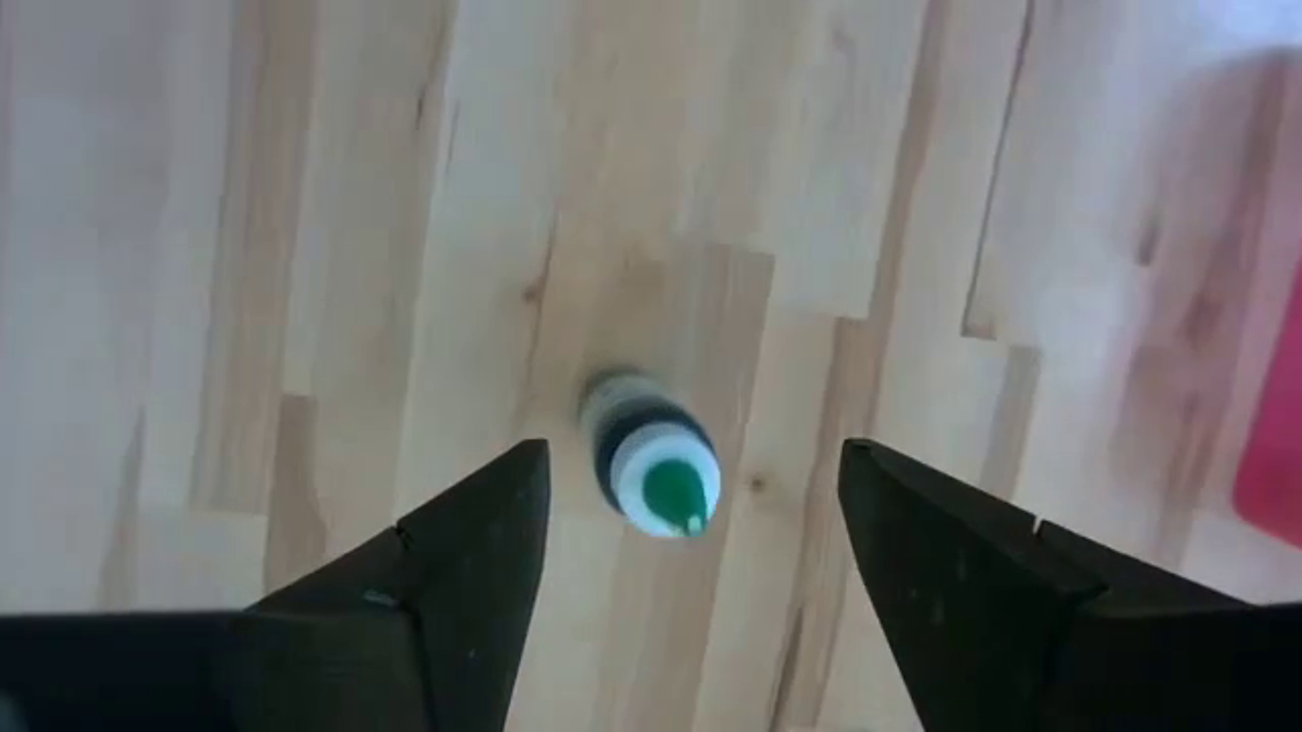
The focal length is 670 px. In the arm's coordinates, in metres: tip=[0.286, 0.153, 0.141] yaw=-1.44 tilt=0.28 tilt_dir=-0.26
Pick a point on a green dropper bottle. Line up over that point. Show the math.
Green dropper bottle: at (656, 458)
Going straight down, the gripper lands at: (632, 369)
Gap right in the picture ≈ -0.002 m
Gap up in the picture ≈ -0.012 m
Picture right, in the arm's axes = (cos(yaw), sin(yaw)) = (cos(-1.44), sin(-1.44)) = (0.130, -0.991)
Picture up, in the arm's axes = (-sin(yaw), cos(yaw)) = (0.991, 0.130)
Move = gap right * picture right + gap up * picture up = -0.002 * (0.130, -0.991) + (-0.012) * (0.991, 0.130) = (-0.012, 0.000) m
New position = tip + move = (0.286, 0.153) + (-0.012, 0.000) = (0.274, 0.153) m
Distance to move = sqrt((-0.012)^2 + 0.000^2) = 0.012 m
Lined up to begin with (within 0.02 m)? 0.012 < 0.02, so yes
